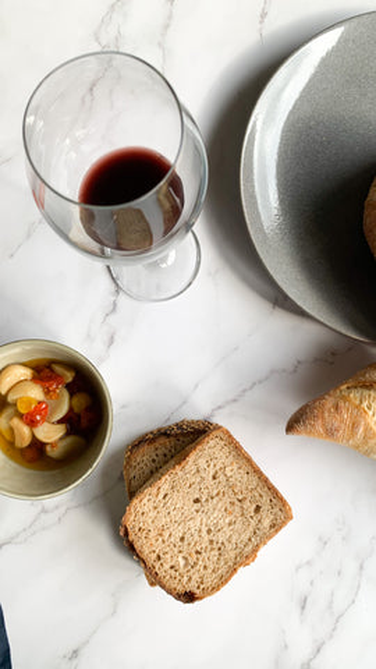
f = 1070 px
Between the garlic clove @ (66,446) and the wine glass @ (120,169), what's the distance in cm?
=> 18.7
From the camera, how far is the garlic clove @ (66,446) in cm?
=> 70.7
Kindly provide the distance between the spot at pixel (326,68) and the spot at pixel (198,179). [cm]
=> 14.5
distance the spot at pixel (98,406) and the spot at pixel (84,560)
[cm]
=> 11.4
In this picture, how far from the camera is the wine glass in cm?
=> 65.8
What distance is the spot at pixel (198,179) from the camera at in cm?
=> 63.4
